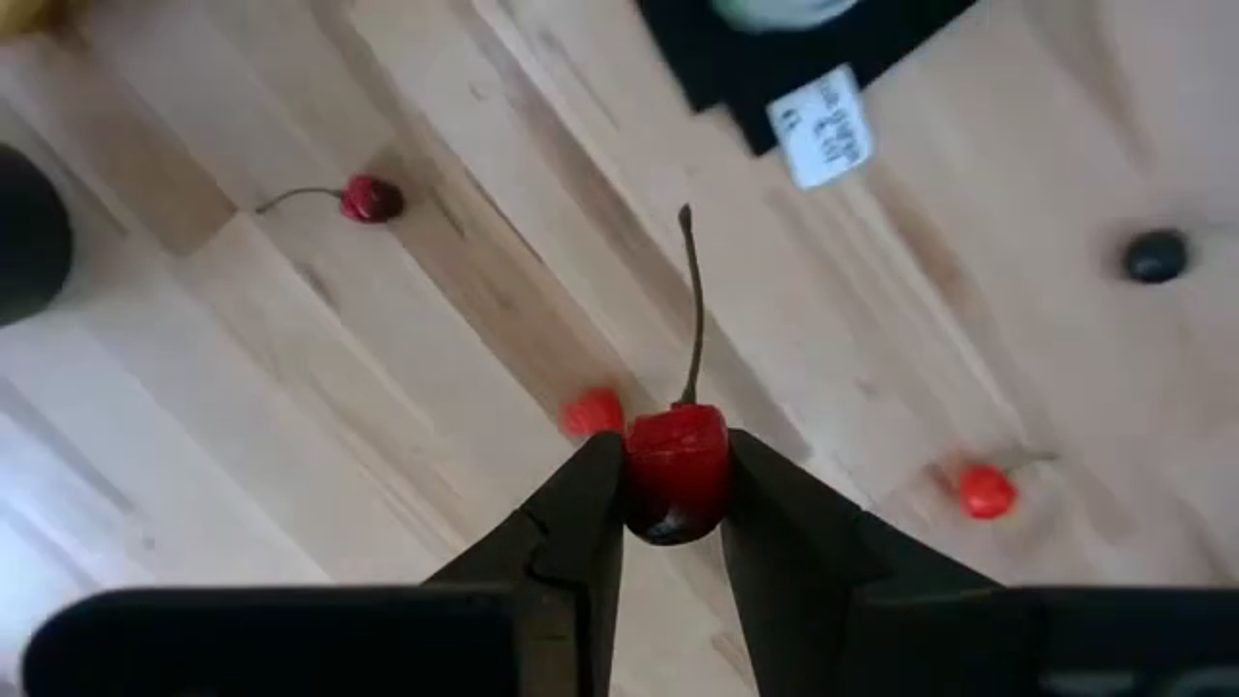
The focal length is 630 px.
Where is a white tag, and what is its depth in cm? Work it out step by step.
Location: (819, 122)
Opposite edges: (807, 85), (843, 173)
Span in pixels = sqrt((843 - 807)^2 + (173 - 85)^2) = 95 px
True span ≈ 4.1 cm
Distance from the camera = focal length * true span / span in pixels = 630 * 4.1 / 95 = 27.2 cm
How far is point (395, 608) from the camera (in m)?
0.034
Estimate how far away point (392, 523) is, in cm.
30.0
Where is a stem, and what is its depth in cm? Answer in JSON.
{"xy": [686, 212], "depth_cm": 27.4}
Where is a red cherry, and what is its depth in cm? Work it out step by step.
Location: (988, 490)
Opposite edges: (959, 492), (1017, 492)
Span in pixels = 1017 - 959 = 58 px
True span ≈ 2.6 cm
Distance from the camera = focal length * true span / span in pixels = 630 * 2.6 / 58 = 28.2 cm
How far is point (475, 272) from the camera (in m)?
0.278
